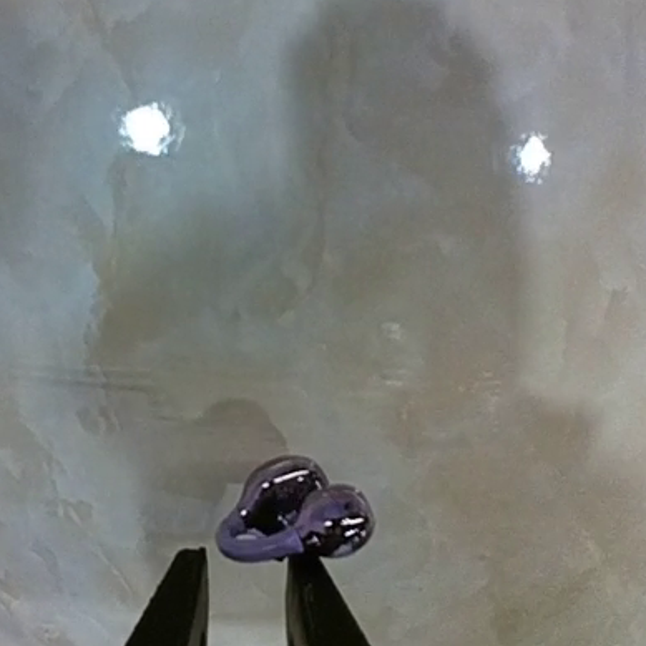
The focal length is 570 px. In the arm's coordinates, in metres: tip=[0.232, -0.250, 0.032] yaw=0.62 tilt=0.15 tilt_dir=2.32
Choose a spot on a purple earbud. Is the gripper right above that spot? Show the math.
Purple earbud: at (291, 513)
Where the gripper would land: (247, 554)
Error right in the picture: about 0.007 m
Error up in the picture: about 0.008 m
Picture right, in the arm's axes = (cos(yaw), sin(yaw)) = (cos(0.62), sin(0.62)) = (0.814, 0.581)
Picture up, in the arm's axes = (-sin(yaw), cos(yaw)) = (-0.581, 0.814)
Move = error right * picture right + error up * picture up = 0.007 * (0.814, 0.581) + 0.008 * (-0.581, 0.814) = (0.001, 0.011) m
Target = tip + move = (0.232, -0.250) + (0.001, 0.011) = (0.233, -0.239) m
Length of the move = sqrt(0.001^2 + 0.011^2) = 0.011 m
Lined up (within 0.02 m)? 0.011 < 0.02, so yes
